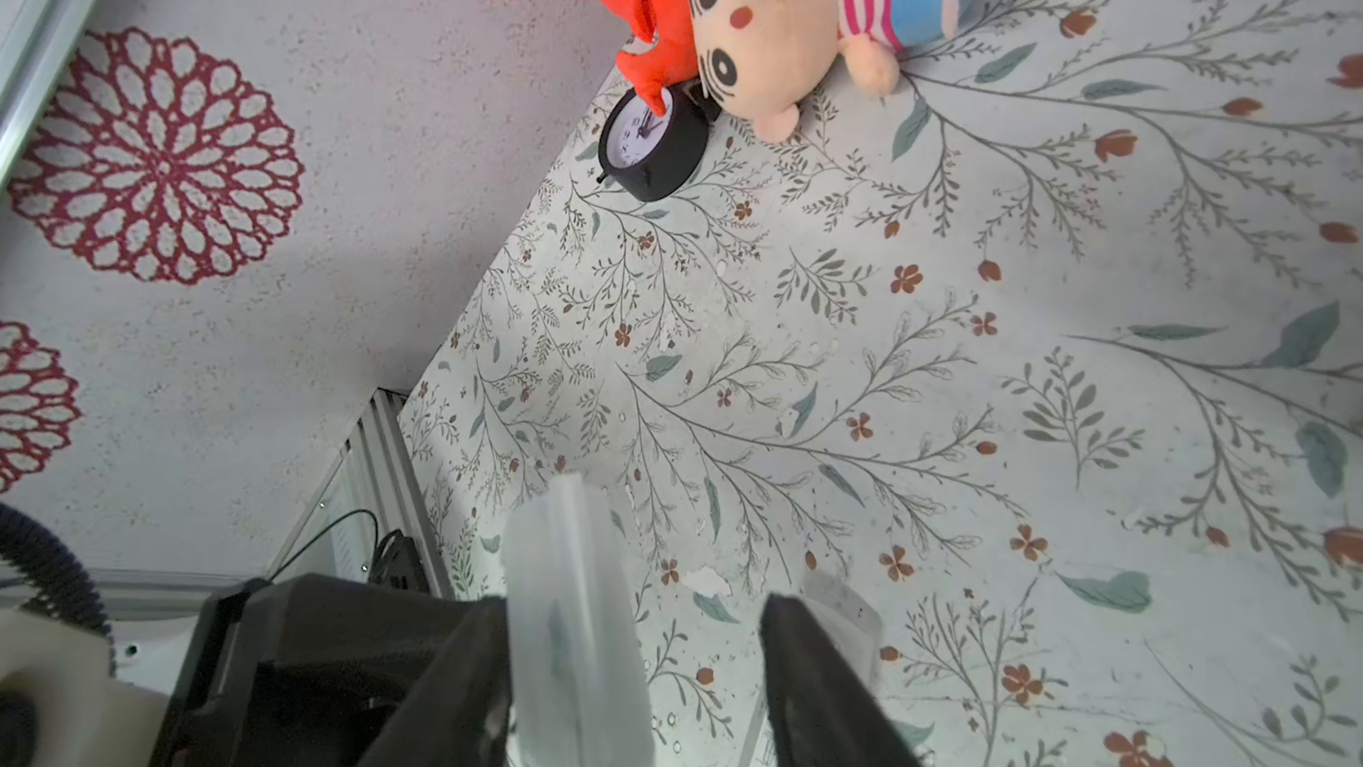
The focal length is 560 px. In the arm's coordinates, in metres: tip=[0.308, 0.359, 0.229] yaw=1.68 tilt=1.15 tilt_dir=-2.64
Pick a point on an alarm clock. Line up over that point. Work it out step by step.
Alarm clock: pixel (649, 148)
Going straight down, the gripper lands at: (968, 658)
Offset right in the picture ≈ -0.128 m
Offset up in the picture ≈ 0.319 m
Picture right, in the arm's axes = (cos(yaw), sin(yaw)) = (cos(1.68), sin(1.68)) = (-0.109, 0.994)
Picture up, in the arm's axes = (-sin(yaw), cos(yaw)) = (-0.994, -0.109)
Move = offset right × picture right + offset up × picture up = -0.128 × (-0.109, 0.994) + 0.319 × (-0.994, -0.109) = (-0.303, -0.162) m
New position = tip + move = (0.308, 0.359) + (-0.303, -0.162) = (0.005, 0.197) m
Length of the move = √((-0.303)² + (-0.162)²) = 0.344 m
Lined up to begin with (within 0.02 m)? 0.344 ≥ 0.02, so no
